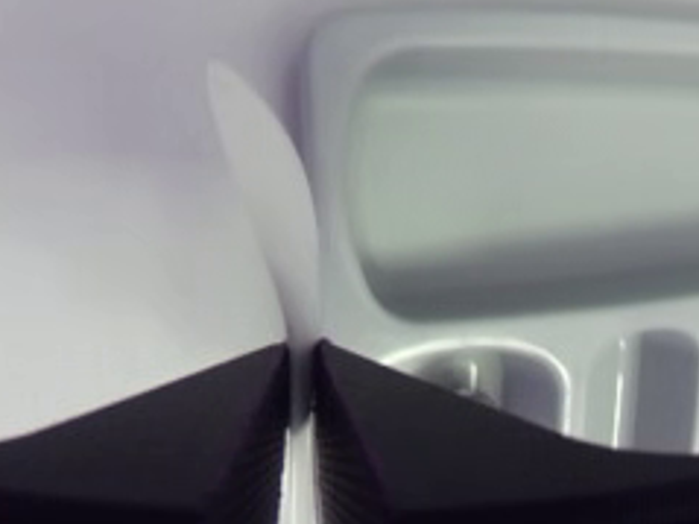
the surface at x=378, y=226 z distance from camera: 20.8 cm
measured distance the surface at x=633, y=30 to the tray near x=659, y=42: 1.0 cm
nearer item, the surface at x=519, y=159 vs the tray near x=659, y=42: the tray near x=659, y=42
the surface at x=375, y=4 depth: 20.2 cm
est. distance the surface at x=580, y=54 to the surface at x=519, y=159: 4.5 cm
